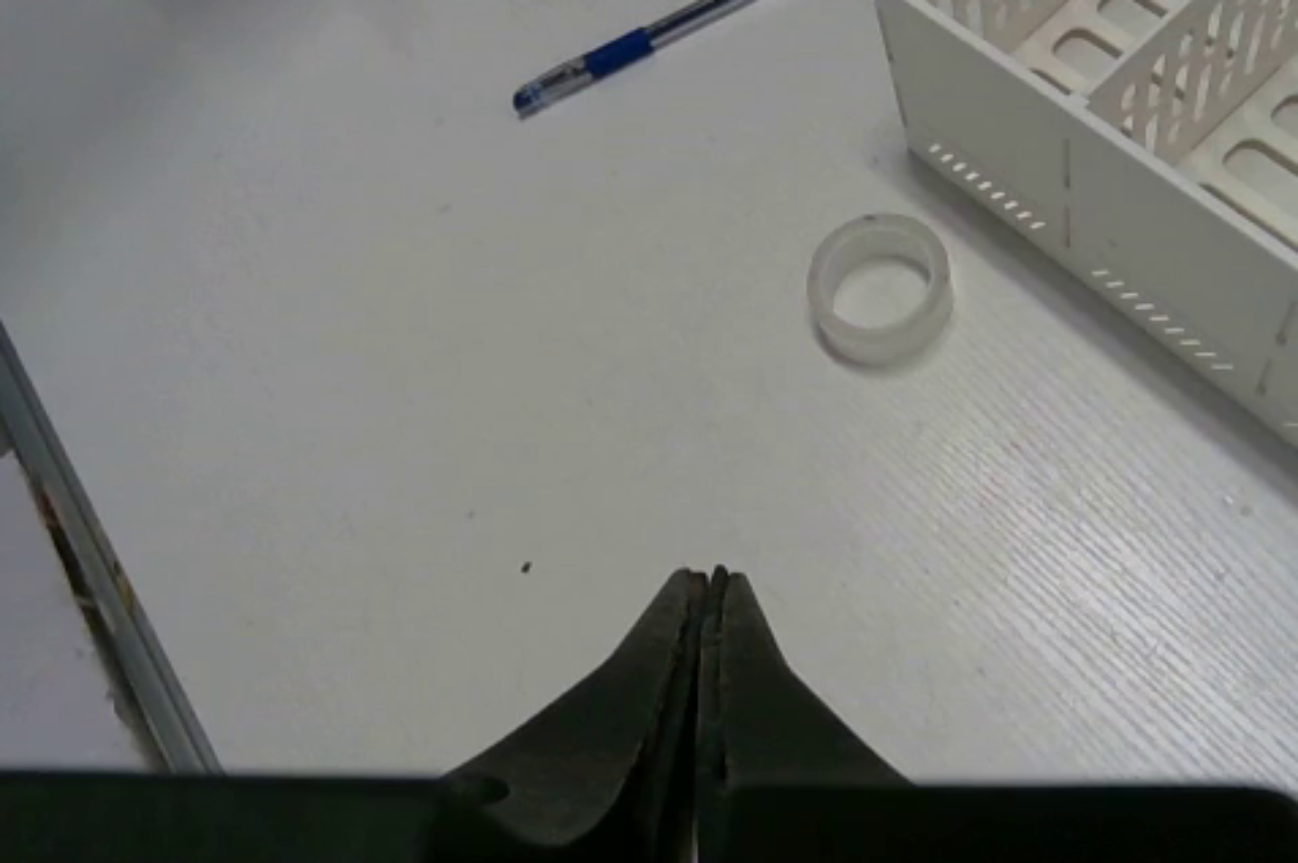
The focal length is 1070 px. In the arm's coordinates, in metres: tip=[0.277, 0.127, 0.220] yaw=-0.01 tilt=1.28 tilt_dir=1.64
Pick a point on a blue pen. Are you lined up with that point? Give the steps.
Blue pen: pixel (582, 71)
Where the gripper would land if it went straight down: (901, 769)
Error right in the picture ≈ -0.124 m
Error up in the picture ≈ 0.298 m
Picture right, in the arm's axes = (cos(yaw), sin(yaw)) = (cos(-0.01), sin(-0.01)) = (1.000, -0.010)
Picture up, in the arm's axes = (-sin(yaw), cos(yaw)) = (0.010, 1.000)
Move = error right * picture right + error up * picture up = -0.124 * (1.000, -0.010) + 0.298 * (0.010, 1.000) = (-0.121, 0.299) m
Target = tip + move = (0.277, 0.127) + (-0.121, 0.299) = (0.156, 0.426) m
Distance to move = sqrt((-0.121)^2 + 0.299^2) = 0.323 m
Lined up (within 0.02 m)? 0.323 >= 0.02, so no
